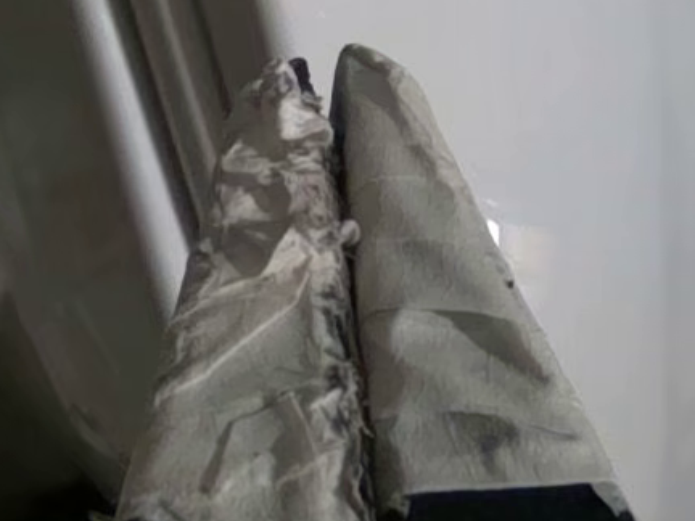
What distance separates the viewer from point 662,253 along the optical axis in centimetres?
40.3

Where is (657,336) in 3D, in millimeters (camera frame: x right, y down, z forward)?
(113, 27, 408)

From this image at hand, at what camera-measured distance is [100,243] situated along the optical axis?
25.9 cm

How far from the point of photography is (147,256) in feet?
0.820

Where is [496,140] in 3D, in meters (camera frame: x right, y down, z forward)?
(0.040, -0.033, 0.289)

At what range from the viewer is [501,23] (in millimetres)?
287

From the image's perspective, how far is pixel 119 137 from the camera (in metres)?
0.234

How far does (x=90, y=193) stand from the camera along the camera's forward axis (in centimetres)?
25.0

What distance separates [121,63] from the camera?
22.5 centimetres

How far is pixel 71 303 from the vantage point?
0.922 ft

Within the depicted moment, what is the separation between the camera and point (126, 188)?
241 millimetres
